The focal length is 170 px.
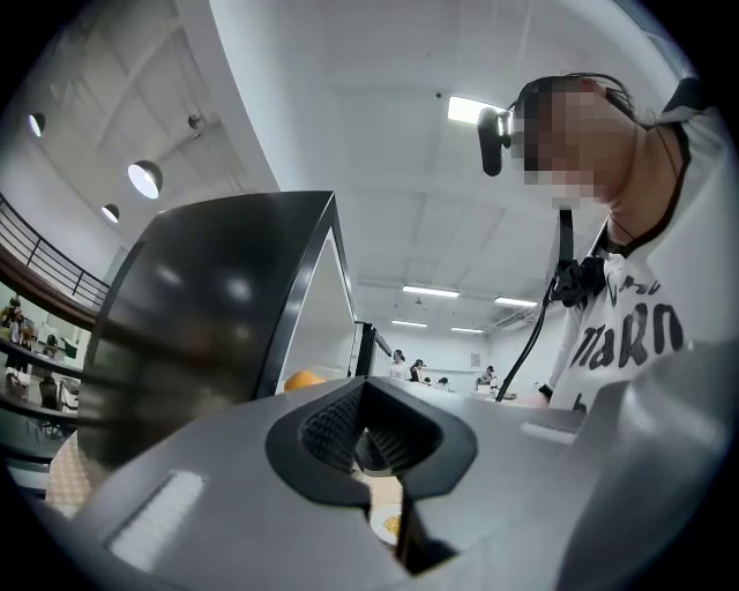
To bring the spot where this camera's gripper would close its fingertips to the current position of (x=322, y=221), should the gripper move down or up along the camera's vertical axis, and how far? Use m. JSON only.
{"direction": "up", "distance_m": 0.118}

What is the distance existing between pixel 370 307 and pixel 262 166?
5.77 meters

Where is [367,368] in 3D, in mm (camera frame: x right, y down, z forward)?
(-1, 206, 456)

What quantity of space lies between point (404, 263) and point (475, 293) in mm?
2509

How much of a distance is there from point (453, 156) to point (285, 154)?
215.9cm

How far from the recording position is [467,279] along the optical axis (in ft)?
14.16

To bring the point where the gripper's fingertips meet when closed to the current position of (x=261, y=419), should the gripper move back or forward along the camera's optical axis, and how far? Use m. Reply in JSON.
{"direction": "back", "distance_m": 0.054}

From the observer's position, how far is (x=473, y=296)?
16.162ft

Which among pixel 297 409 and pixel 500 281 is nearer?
pixel 297 409

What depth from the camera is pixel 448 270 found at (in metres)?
4.15

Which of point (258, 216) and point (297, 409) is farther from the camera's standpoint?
point (258, 216)

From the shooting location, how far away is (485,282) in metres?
4.24

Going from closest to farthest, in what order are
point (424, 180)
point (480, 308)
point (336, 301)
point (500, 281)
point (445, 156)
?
point (336, 301)
point (445, 156)
point (424, 180)
point (500, 281)
point (480, 308)

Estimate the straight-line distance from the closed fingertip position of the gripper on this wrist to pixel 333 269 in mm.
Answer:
140

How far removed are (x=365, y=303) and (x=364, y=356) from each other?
227.07 inches

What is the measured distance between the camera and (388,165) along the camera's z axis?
2215 mm

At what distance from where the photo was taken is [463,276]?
4221 millimetres

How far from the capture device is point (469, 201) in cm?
245.5

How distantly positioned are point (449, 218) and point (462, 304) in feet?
11.26

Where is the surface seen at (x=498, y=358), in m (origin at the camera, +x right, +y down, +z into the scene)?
(5.105, 2.539, 5.689)

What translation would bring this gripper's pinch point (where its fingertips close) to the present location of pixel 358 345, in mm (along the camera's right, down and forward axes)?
(-35, 93, 370)

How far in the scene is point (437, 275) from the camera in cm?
439.6

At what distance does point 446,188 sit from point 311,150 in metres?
2.05

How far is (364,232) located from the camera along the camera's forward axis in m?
3.51

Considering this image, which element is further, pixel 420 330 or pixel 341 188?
pixel 420 330

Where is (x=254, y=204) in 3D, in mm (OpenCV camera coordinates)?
(-118, -93, 151)

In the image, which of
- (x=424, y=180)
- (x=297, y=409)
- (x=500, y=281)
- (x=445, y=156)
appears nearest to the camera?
(x=297, y=409)
